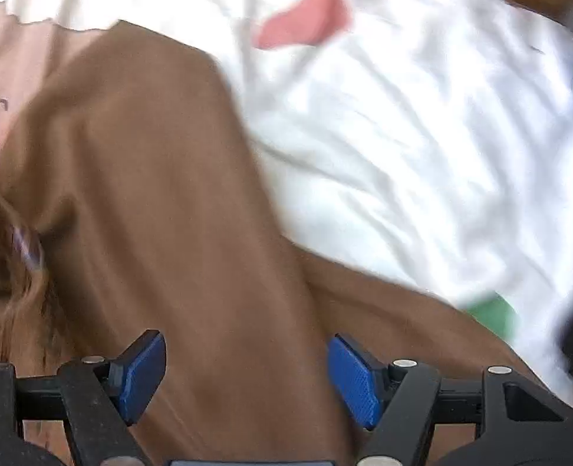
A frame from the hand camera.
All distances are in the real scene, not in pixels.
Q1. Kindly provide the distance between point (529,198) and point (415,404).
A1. Approx. 207 mm

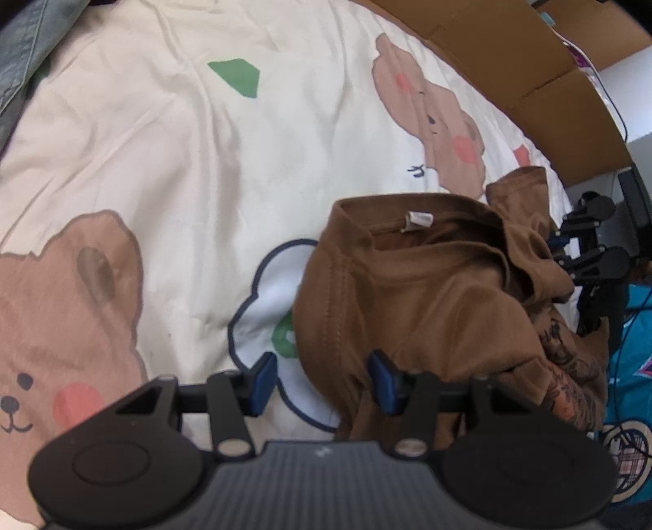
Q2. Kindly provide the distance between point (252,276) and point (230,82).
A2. Approx. 158 mm

